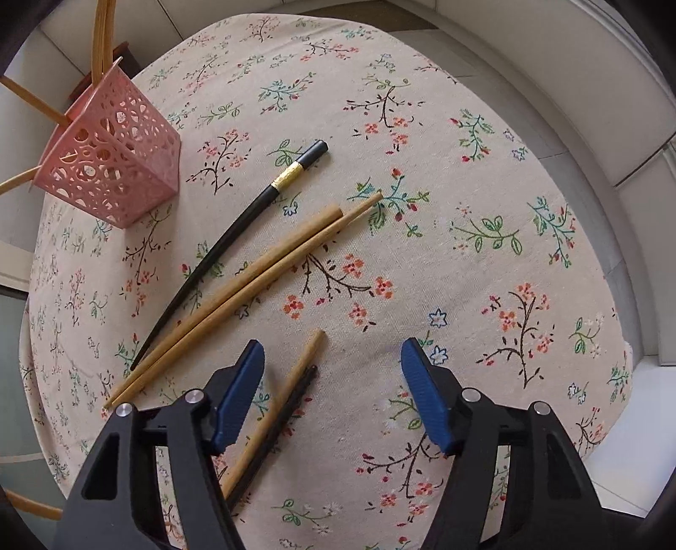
1. i need the depth for the wooden stick at (287,389)
(Unit: cm) A rough figure will do.
The camera is 12 centimetres from the wooden stick at (287,389).
2. i need the depth for the round table at (464,177)
(Unit: cm) A rough figure will do.
The camera is 13 centimetres from the round table at (464,177).
3. i need the depth for point (238,237)
(Unit: cm) A rough figure will do.
The camera is 14 centimetres from point (238,237).
4. i need the depth for the black chopstick at (236,228)
(Unit: cm) A rough figure will do.
The camera is 14 centimetres from the black chopstick at (236,228).
5. i need the depth for point (258,168)
(Unit: cm) A rough figure will do.
The camera is 15 centimetres from point (258,168).
6. i need the depth for point (521,161)
(Unit: cm) A rough figure will do.
The camera is 13 centimetres from point (521,161).
7. From this vantage point, how far off is point (239,92)? (Unit: cm) A rough figure will do.
Estimated at 17 centimetres.
